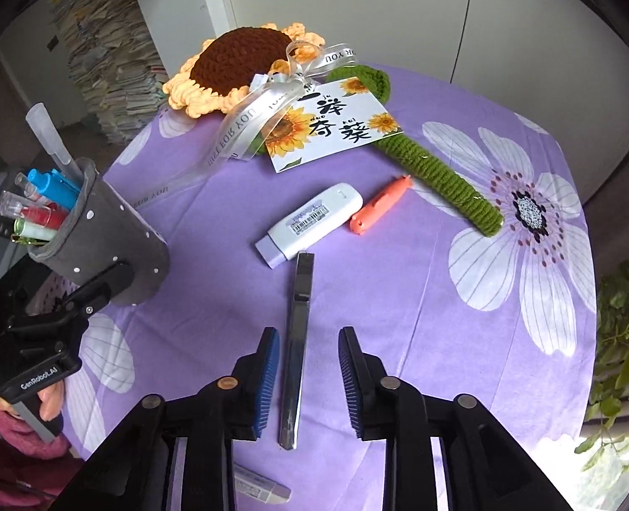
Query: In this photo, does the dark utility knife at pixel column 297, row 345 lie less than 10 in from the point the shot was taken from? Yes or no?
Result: yes
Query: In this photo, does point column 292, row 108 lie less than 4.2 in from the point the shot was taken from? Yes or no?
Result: no
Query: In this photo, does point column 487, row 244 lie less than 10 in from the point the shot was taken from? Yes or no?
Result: yes
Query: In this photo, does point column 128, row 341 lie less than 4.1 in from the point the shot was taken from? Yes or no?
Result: no
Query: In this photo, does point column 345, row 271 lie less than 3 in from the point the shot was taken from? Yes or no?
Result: no
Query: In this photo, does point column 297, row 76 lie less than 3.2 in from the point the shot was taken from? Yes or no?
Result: no
